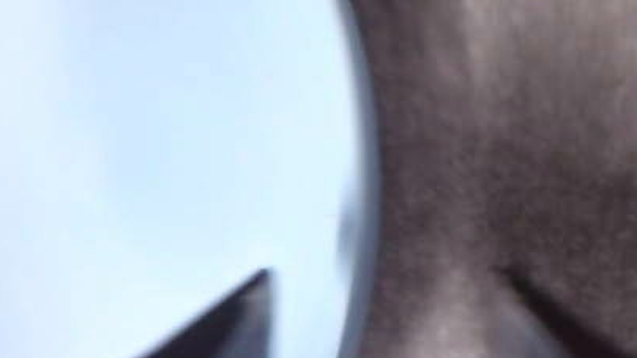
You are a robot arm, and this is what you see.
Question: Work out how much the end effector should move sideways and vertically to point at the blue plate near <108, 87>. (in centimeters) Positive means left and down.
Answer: 7.5, -1.8

